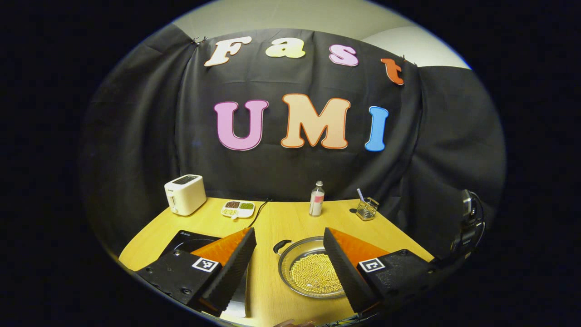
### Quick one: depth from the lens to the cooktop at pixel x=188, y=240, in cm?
about 32.0 centimeters

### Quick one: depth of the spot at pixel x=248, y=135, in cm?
about 70.2 centimeters

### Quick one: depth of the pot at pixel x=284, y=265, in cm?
about 28.2 centimeters

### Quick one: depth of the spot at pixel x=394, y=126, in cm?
about 67.8 centimeters

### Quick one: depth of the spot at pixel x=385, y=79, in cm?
about 59.0 centimeters

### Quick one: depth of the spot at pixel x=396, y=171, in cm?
about 76.6 centimeters

